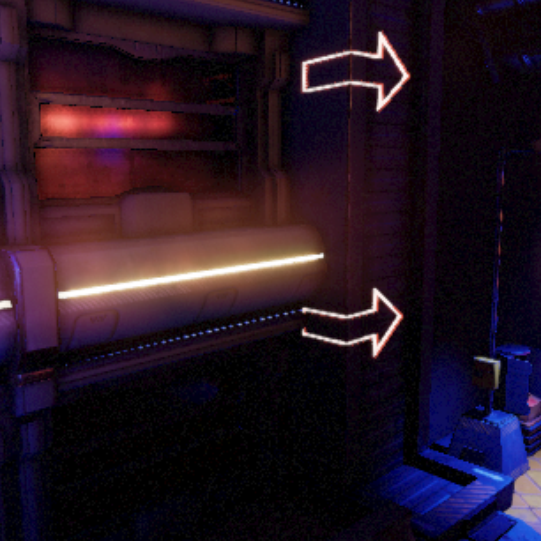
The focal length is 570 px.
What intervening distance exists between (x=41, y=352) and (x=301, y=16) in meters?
6.21

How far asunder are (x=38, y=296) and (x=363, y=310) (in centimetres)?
565

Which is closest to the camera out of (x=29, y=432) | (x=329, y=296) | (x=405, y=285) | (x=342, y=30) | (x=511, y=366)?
(x=29, y=432)

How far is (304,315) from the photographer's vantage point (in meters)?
9.42

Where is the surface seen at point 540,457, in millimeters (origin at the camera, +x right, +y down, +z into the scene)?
(4974, 3571, 12082)

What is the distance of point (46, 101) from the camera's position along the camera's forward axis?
6620mm

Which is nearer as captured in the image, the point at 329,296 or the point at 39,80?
the point at 39,80

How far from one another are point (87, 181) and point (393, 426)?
272 inches

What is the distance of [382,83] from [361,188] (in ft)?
6.02

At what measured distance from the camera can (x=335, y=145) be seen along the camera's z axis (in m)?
8.73

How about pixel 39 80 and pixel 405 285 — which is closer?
pixel 39 80

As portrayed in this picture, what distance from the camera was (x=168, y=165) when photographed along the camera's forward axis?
26.9 feet

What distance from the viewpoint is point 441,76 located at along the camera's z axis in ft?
33.5

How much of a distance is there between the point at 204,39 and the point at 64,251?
13.5 feet

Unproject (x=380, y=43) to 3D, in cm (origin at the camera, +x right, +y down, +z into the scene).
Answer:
(153, -336, 884)

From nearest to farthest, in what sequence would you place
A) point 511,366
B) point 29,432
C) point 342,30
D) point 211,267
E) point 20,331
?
point 20,331 < point 29,432 < point 211,267 < point 342,30 < point 511,366

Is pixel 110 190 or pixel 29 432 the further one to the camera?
pixel 110 190

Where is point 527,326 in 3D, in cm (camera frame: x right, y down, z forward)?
(593, 133, 1506)

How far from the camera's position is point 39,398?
5.75 meters

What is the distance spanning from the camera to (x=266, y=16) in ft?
26.8

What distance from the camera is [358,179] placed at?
8795 mm

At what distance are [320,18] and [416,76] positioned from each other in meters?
2.25

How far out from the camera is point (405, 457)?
36.3 feet
